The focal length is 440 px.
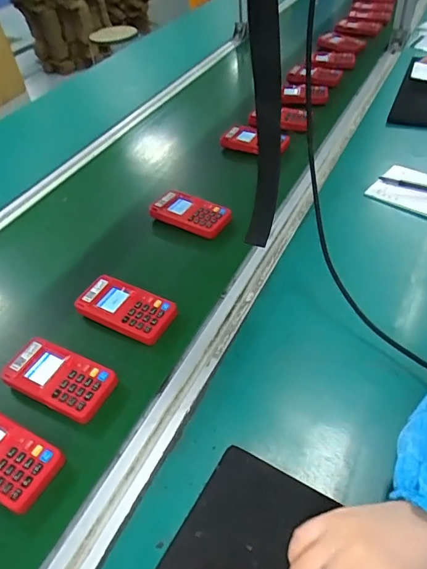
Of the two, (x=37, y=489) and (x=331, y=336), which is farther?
(x=331, y=336)

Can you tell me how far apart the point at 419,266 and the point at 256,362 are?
42.8cm

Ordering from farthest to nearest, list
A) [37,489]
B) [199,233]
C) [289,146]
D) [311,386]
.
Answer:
[289,146] > [199,233] > [311,386] > [37,489]

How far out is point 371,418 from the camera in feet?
1.402

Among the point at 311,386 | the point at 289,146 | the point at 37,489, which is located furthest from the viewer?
the point at 289,146

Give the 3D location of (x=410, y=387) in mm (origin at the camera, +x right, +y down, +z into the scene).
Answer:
(197, 104, 440)

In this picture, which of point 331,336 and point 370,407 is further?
point 331,336

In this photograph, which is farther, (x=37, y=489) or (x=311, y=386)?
(x=311, y=386)

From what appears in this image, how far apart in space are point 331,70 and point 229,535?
1.005m

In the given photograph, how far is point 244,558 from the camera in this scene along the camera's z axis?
345 millimetres

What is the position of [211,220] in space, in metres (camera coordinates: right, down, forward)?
(-0.003, -0.097, 0.659)

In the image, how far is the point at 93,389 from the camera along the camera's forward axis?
469 millimetres

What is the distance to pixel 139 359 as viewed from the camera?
1.668ft

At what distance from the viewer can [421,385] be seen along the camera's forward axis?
1.422ft

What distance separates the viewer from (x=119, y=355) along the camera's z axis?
51.4cm

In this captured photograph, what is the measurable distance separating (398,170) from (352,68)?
0.489 meters

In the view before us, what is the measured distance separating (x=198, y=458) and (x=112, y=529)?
9.4 cm

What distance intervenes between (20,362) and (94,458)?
5.45 inches

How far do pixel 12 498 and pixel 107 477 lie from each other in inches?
3.30

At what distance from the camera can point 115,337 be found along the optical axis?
53.6 centimetres

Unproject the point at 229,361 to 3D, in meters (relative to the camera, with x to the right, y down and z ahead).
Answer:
(0.018, 0.086, 0.491)

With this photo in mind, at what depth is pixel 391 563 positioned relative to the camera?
0.268 metres

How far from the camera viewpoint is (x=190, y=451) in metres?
0.420
